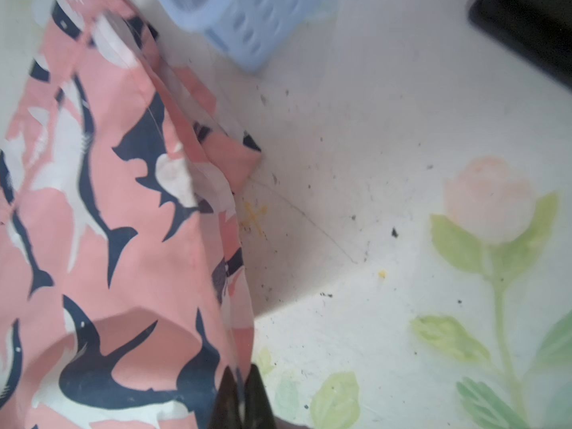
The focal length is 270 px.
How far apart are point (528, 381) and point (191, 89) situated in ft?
0.921

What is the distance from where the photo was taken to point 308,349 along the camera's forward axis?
20.3 centimetres

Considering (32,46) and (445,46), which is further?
(32,46)

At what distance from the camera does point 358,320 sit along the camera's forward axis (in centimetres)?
19.4

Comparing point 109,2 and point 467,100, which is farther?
point 109,2

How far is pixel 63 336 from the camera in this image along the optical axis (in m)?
0.160

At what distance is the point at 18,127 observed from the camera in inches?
9.74

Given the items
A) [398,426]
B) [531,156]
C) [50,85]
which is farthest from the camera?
[50,85]

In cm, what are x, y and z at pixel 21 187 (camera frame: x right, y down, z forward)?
(-23.8, -2.3, 20.6)

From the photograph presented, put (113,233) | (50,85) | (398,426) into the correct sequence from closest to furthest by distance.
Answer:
1. (113,233)
2. (398,426)
3. (50,85)

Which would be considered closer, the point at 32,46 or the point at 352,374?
the point at 352,374

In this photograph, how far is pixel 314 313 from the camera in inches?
7.88

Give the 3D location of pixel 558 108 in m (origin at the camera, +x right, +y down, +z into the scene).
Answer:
(0.137, -0.051, 0.167)

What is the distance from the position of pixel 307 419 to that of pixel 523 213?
0.619 feet

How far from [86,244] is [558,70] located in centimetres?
27.8

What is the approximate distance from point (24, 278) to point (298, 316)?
0.229m

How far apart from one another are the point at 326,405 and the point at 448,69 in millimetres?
221

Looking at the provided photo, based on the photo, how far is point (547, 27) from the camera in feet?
0.518

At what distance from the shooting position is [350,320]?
195mm

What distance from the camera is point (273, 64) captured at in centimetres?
19.6

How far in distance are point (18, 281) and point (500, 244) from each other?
0.352m

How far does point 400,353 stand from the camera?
0.622 ft

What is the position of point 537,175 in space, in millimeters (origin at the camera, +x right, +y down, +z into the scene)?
(131, -19, 170)
